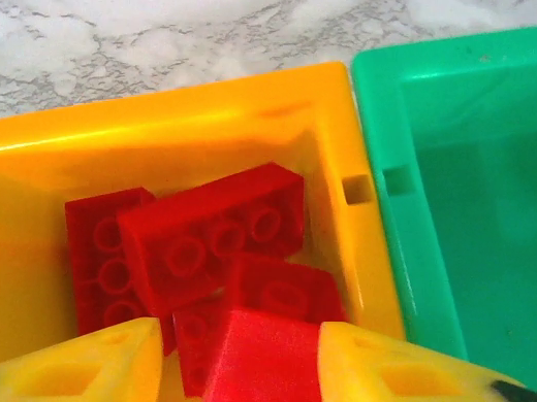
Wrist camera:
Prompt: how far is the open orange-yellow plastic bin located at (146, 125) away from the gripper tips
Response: I'd put it at 2.3 in.

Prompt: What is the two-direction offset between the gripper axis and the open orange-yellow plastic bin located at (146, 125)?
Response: Move 1.0 in left and 1.6 in up.

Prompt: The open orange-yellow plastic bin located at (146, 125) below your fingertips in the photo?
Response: No.

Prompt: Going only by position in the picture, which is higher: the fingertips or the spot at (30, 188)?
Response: In the picture, the spot at (30, 188) appears higher than the fingertips.

